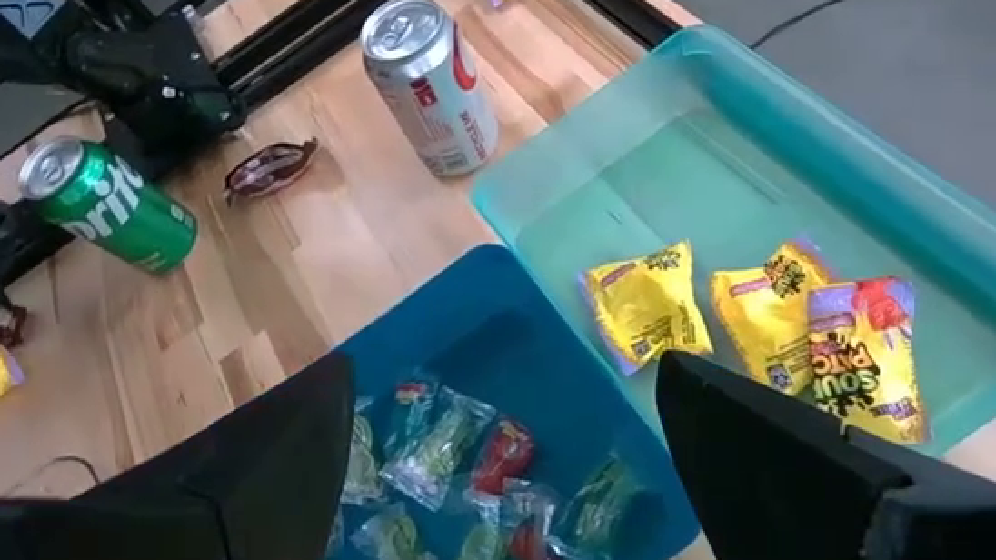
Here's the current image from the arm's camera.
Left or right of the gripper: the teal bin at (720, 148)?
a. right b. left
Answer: a.
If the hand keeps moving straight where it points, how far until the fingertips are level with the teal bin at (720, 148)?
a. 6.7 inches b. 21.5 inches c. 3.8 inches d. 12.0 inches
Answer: d.
